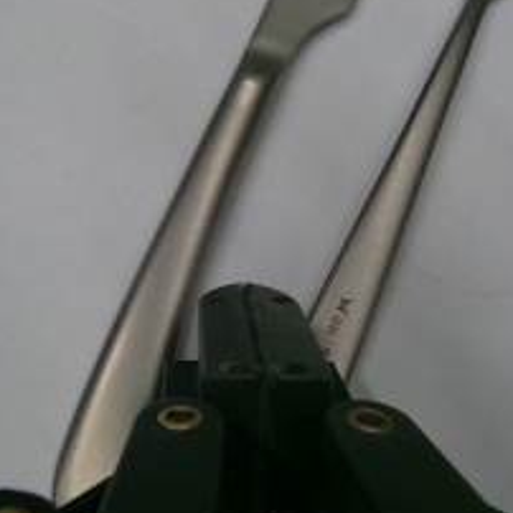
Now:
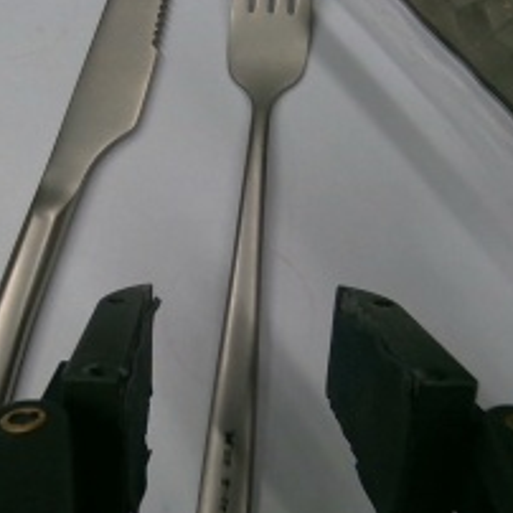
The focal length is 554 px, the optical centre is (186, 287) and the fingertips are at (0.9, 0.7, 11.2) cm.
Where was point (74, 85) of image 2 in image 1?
out of view
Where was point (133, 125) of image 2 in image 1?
[345, 7]
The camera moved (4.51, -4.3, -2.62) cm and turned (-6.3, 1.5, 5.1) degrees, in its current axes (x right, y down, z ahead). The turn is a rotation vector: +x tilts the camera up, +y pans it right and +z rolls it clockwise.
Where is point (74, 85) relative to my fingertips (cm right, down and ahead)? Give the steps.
Same point in image 1: out of view, so can't triangulate
Depth by eye ≈ 16.3 cm
Right of the camera = (x - centre x) × depth / focal length = (74 - 186) × 16.3 / 554 = -3.3 cm
Down from the camera = (y - centre y) × depth / focal length = (85 - 287) × 16.3 / 554 = -5.9 cm
Offset = (right, down, depth) - fingertips = (-3.3, -5.9, 16.3) - (0.9, 0.7, 11.2) = (-4.2, -6.6, 5.1) cm
Would closing now pinch that exact spot? no
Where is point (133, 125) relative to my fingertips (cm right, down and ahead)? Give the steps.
Same point in image 1: (345, 7)
Lens distortion: small
Corrected for the turn = (345, 7) rotated by (6.3, -1.5, -5.1) degrees = (310, -86)
Shift in y = -86 - 125 = -211 px
Pixels from centre = -86 - 287 = -373 px
Depth = (focal length × move down - pixels from centre × move ahead) / shift = (554 × (-4.3) - (-373) × (-2.62)) / (-211) = (-2382.2 - 977.26) / (-211) = -3359.46 / (-211) = 15.9 cm
Right of the camera = (x - centre x) × depth / focal length = (133 - 186) × 15.9 / 554 = -1.5 cm
Down from the camera = (y - centre y) × depth / focal length = (125 - 287) × 15.9 / 554 = -4.6 cm
Offset = (right, down, depth) - fingertips = (-1.5, -4.6, 15.9) - (0.9, 0.7, 11.2) = (-2.4, -5.3, 4.7) cm
Would closing now pinch that exact spot? no
